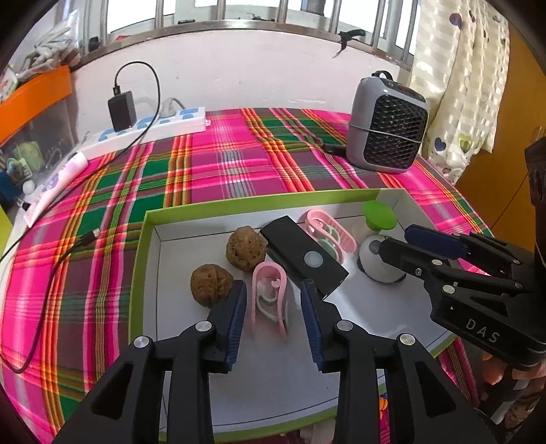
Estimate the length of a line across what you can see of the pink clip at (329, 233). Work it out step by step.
Physical size ≈ 4.9 cm
Endpoints: (307, 213), (350, 253)
Apparent size = √((350 − 307)² + (253 − 213)²) = 59 px
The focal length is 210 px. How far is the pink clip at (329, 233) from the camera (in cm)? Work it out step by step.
Depth = focal length × physical size ÷ apparent size = 210 × 4.9 ÷ 59 = 17.4 cm
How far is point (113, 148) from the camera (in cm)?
25.5
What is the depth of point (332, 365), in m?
0.064
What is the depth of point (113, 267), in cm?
13.6
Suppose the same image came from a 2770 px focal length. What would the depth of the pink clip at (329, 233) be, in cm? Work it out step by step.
Depth = focal length × physical size ÷ apparent size = 2770 × 4.9 ÷ 59 = 230.1 cm
